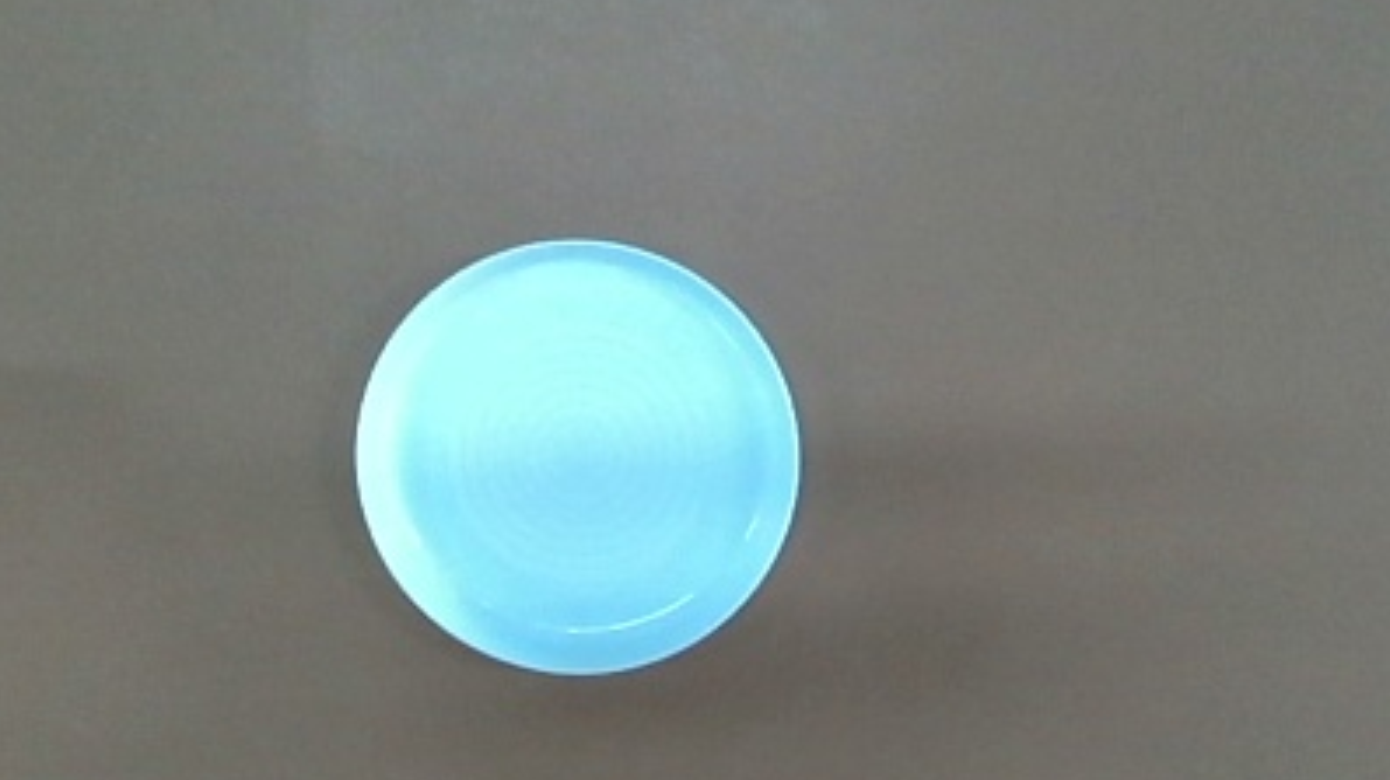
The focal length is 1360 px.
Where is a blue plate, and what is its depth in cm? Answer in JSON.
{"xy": [579, 456], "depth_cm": 58.1}
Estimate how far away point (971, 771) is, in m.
0.608
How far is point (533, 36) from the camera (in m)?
0.553
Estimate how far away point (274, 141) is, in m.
0.559
